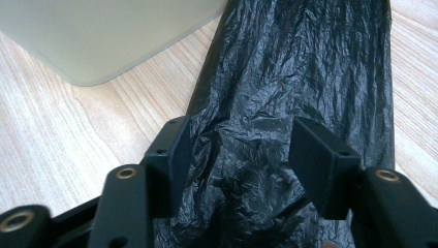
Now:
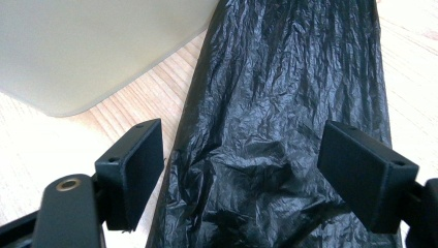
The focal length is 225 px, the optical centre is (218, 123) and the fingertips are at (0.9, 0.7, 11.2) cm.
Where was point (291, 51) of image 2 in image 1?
[302, 36]
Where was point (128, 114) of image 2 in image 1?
[145, 87]
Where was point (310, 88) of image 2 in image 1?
[317, 71]
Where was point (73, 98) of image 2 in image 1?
[97, 70]
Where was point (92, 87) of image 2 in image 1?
[113, 60]
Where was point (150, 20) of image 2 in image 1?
out of view
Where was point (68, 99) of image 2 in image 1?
[92, 71]
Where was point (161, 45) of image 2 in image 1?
[179, 26]
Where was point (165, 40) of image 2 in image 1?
[183, 21]
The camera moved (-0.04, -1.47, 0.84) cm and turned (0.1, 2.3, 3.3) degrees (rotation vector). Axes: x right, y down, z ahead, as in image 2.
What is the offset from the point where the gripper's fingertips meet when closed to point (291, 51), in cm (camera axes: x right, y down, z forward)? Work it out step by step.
In image 1: (302, 36)
Lens distortion: small
With the camera's turn undone = (302, 36) rotated by (-0.1, -2.3, -3.3) degrees = (287, 33)
Parallax in y = 33 − 51 = -18 px
Pixels from centre = 33 − 123 = -90 px
Depth = (focal length × move down − pixels from centre × move ahead) ÷ parallax = (225 × (-1.47) − (-90) × 0.84) ÷ (-18) = (-330.75 − (-75.6)) ÷ (-18) = -255.15 ÷ (-18) = 14.2 cm
Right of the camera = (x − centre x) × depth ÷ focal length = (291 − 218) × 14.2 ÷ 225 = 4.6 cm
Down from the camera = (y − centre y) × depth ÷ focal length = (51 − 123) × 14.2 ÷ 225 = -4.5 cm
Offset = (right, down, depth) − fingertips = (4.6, -4.5, 14.2) − (0.9, 0.7, 11.2) = (3.7, -5.2, 3.0) cm
Between the fingers? no
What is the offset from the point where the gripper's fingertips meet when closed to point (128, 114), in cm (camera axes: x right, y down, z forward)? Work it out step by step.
In image 1: (145, 87)
Lens distortion: small
With the camera's turn undone = (145, 87) rotated by (-0.1, -2.3, -3.3) degrees = (133, 91)
Parallax in y = 91 − 114 = -23 px
Pixels from centre = 91 − 123 = -32 px
Depth = (focal length × move down − pixels from centre × move ahead) ÷ parallax = (225 × (-1.47) − (-32) × 0.84) ÷ (-23) = (-330.75 − (-26.88)) ÷ (-23) = -303.87 ÷ (-23) = 13.2 cm
Right of the camera = (x − centre x) × depth ÷ focal length = (128 − 218) × 13.2 ÷ 225 = -5.3 cm
Down from the camera = (y − centre y) × depth ÷ focal length = (114 − 123) × 13.2 ÷ 225 = -0.5 cm
Offset = (right, down, depth) − fingertips = (-5.3, -0.5, 13.2) − (0.9, 0.7, 11.2) = (-6.2, -1.2, 2.0) cm
Between the fingers? no
